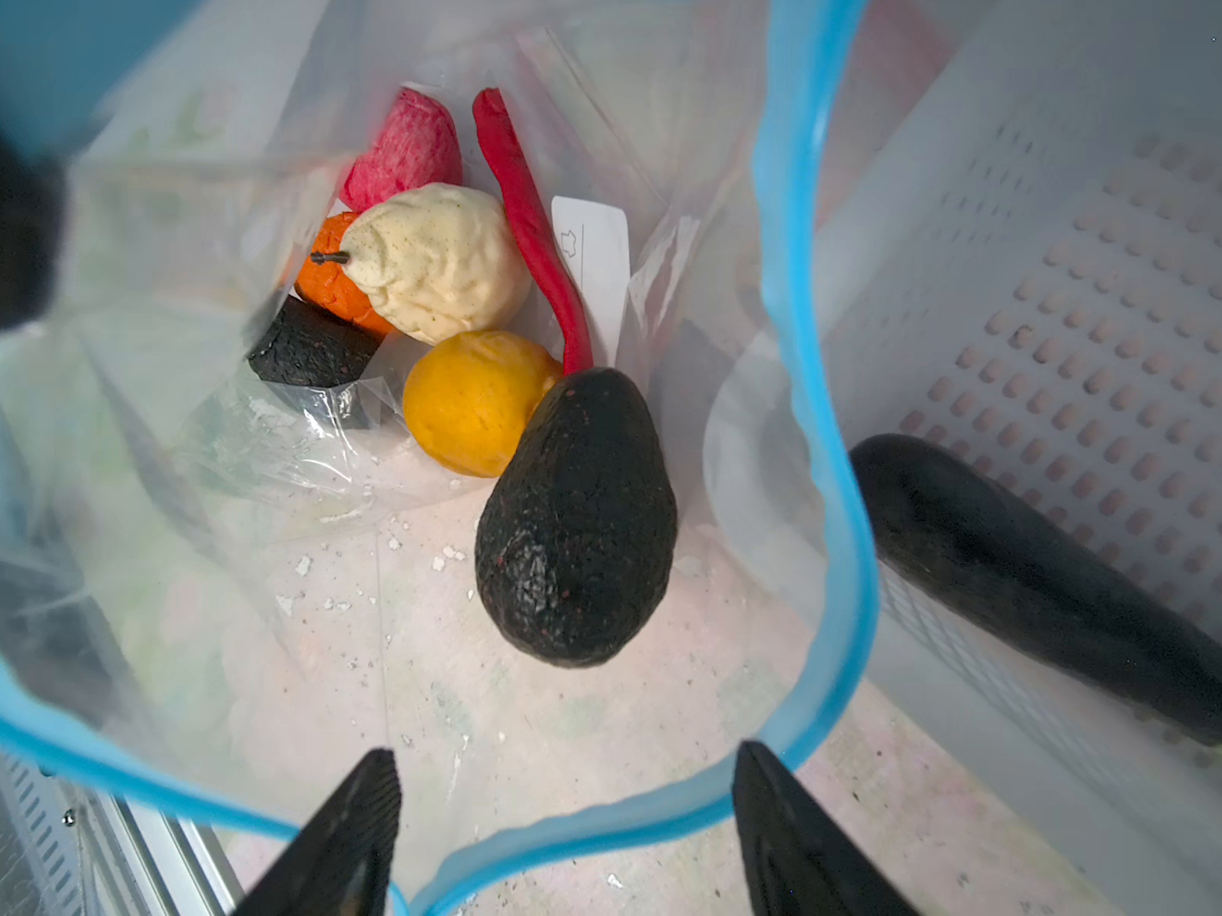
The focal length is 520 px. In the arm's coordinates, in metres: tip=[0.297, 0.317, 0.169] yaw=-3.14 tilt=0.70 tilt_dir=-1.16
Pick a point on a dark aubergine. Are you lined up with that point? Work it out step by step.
Dark aubergine: at (983, 553)
Spot straight below the gripper: (660, 650)
Gap right in the image ≈ 0.111 m
Gap up in the image ≈ 0.039 m
Image right, in the arm's axes = (cos(yaw), sin(yaw)) = (cos(-3.14), sin(-3.14)) = (-1.000, -0.002)
Image up, in the arm's axes = (-sin(yaw), cos(yaw)) = (0.002, -1.000)
Move = gap right × image right + gap up × image up = 0.111 × (-1.000, -0.002) + 0.039 × (0.002, -1.000) = (-0.111, -0.039) m
Target = tip + move = (0.297, 0.317) + (-0.111, -0.039) = (0.186, 0.278) m
Distance to move = √((-0.111)² + (-0.039)²) = 0.118 m
Lined up (within 0.02 m)? 0.118 ≥ 0.02, so no
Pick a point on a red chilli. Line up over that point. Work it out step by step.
Red chilli: at (553, 277)
Spot straight below the gripper: (660, 650)
Gap right in the image ≈ -0.035 m
Gap up in the image ≈ 0.152 m
Image right, in the arm's axes = (cos(yaw), sin(yaw)) = (cos(-3.14), sin(-3.14)) = (-1.000, -0.002)
Image up, in the arm's axes = (-sin(yaw), cos(yaw)) = (0.002, -1.000)
Move = gap right × image right + gap up × image up = -0.035 × (-1.000, -0.002) + 0.152 × (0.002, -1.000) = (0.035, -0.152) m
Target = tip + move = (0.297, 0.317) + (0.035, -0.152) = (0.332, 0.165) m
Distance to move = √(0.035² + (-0.152)²) = 0.156 m
Lined up to begin with (within 0.02 m)? 0.156 ≥ 0.02, so no
